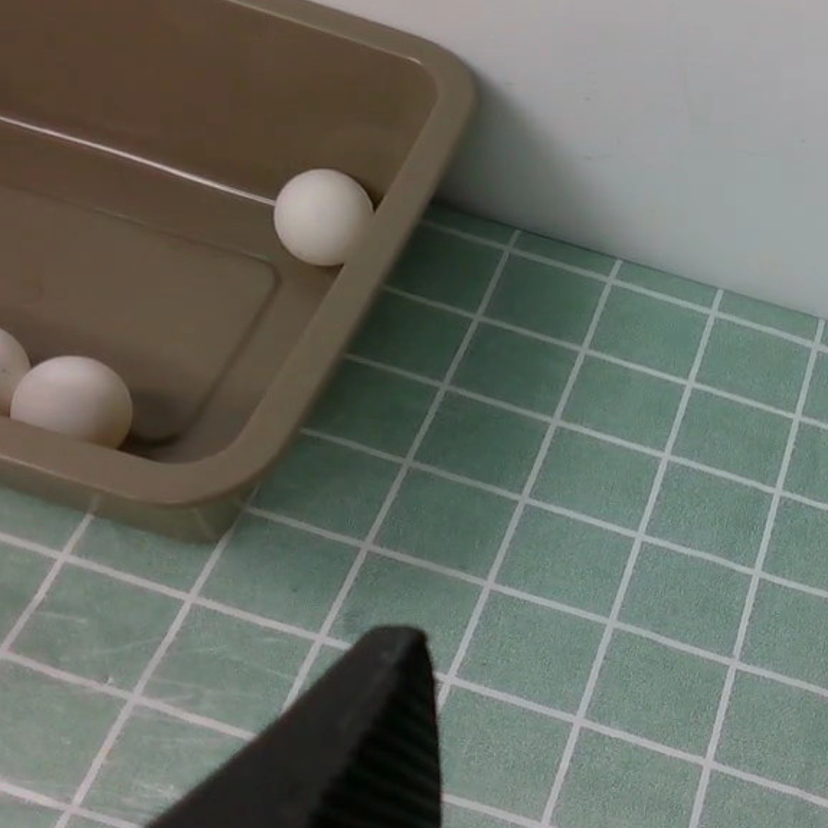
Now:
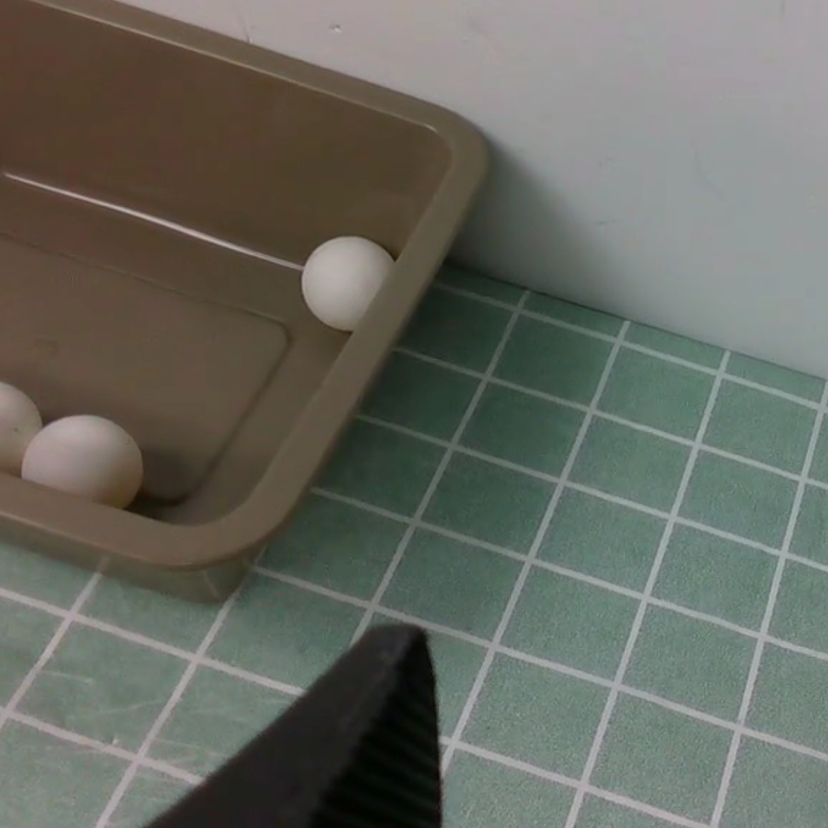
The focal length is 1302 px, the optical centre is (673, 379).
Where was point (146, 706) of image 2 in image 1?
[140, 645]
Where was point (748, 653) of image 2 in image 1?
[742, 589]
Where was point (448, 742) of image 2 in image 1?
[444, 678]
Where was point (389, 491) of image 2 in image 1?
[380, 431]
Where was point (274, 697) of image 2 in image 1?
[268, 635]
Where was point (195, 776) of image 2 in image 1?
[191, 715]
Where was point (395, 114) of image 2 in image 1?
[380, 48]
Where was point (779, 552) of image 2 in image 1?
[774, 489]
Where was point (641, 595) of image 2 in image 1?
[635, 533]
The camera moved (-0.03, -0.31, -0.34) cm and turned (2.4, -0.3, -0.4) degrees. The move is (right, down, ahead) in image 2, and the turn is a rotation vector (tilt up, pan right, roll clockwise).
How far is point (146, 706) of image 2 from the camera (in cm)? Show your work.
Match in image 1: (140, 645)
Lens distortion: small
With the camera's turn undone = (140, 645) rotated by (-2.4, 0.3, 0.4) degrees = (141, 698)
Disparity in y = 698 - 706 = -8 px, too small to triangulate
Estimated depth: about 45.6 cm
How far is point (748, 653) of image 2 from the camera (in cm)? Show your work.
Match in image 1: (742, 589)
Lens distortion: small
With the camera's turn undone = (742, 589) rotated by (-2.4, 0.3, 0.4) degrees = (748, 646)
Disparity in y = 646 - 653 = -7 px, too small to triangulate
Estimated depth: about 51.1 cm
